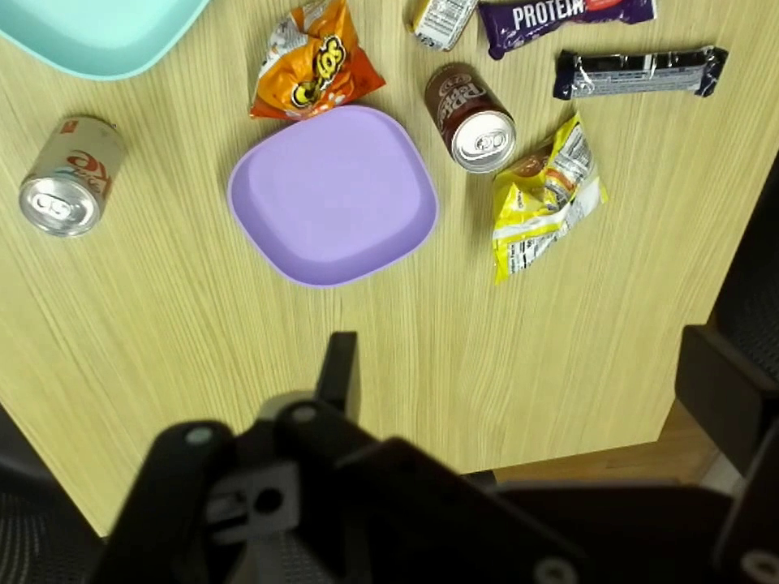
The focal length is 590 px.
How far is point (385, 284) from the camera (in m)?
0.679
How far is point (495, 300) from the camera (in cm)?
72.2
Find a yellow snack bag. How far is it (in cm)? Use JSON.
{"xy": [544, 203], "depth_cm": 57.9}
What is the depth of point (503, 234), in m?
0.592
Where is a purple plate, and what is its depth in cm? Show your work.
Position in the image: (335, 195)
Edges: (250, 239), (420, 155)
Apparent size = √((420 - 250)² + (239 - 155)²) = 190 px
Real size ≈ 18.4 cm
Depth = focal length · real size / apparent size = 590 · 18.4 / 190 = 57.1 cm
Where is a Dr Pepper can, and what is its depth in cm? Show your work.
Position in the image: (463, 114)
Edges: (440, 133), (499, 103)
Apparent size = √((499 - 440)² + (133 - 103)²) = 66 px
Real size ≈ 5.2 cm
Depth = focal length · real size / apparent size = 590 · 5.2 / 66 = 46.5 cm
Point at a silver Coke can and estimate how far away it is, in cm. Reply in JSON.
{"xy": [74, 173], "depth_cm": 43.8}
